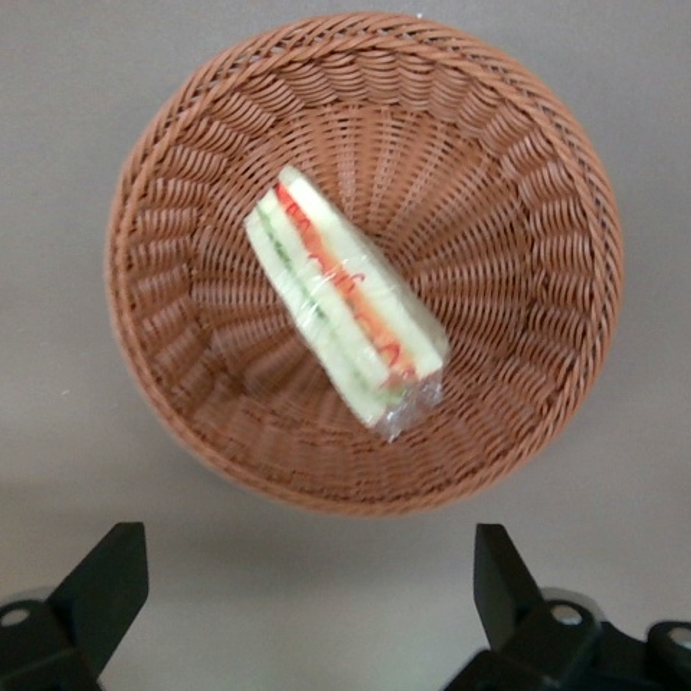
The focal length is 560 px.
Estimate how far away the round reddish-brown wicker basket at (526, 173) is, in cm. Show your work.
Real size ≈ 28.5 cm
Edge pixels: (135, 374), (595, 154)
Size in the image = √((595 - 135)² + (374 - 154)²) = 510 px
Distance = focal length · real size / size in the image = 560 · 28.5 / 510 = 31.3 cm
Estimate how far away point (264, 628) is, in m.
0.483
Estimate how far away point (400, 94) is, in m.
0.310
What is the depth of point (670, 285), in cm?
36.6
